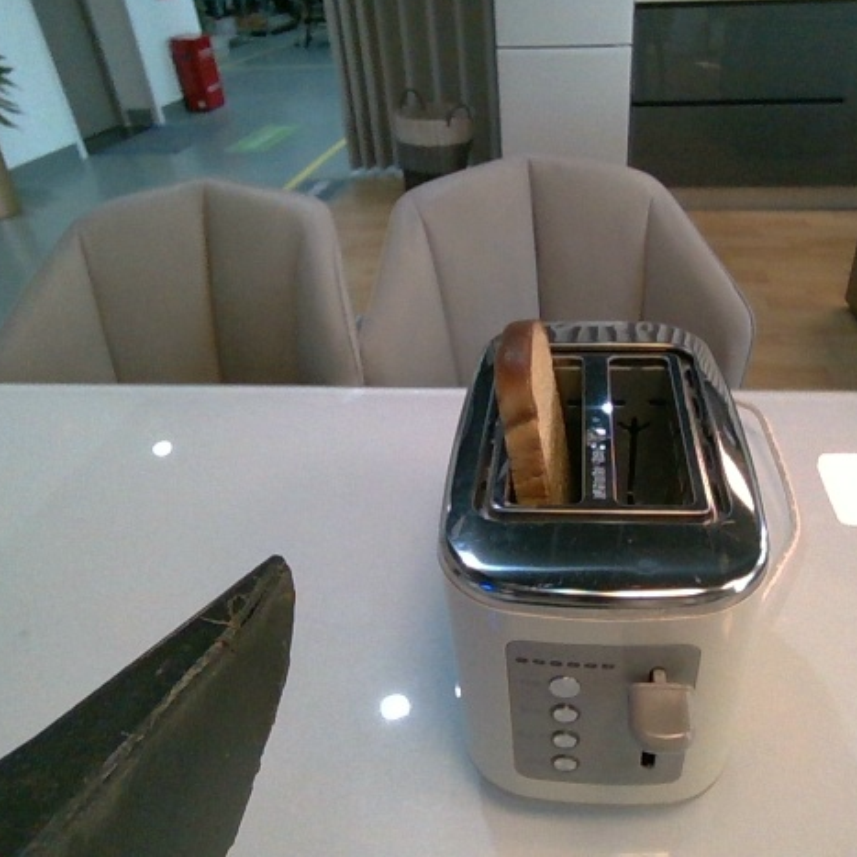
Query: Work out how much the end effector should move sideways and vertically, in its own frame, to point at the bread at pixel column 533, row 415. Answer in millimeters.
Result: It's 8mm left and 107mm down.
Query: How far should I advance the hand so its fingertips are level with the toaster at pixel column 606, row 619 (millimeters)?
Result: 148mm or so.
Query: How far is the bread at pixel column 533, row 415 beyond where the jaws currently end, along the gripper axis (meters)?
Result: 0.238m forward.
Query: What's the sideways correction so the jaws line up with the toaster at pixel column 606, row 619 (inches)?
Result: Something like 0.9in right.
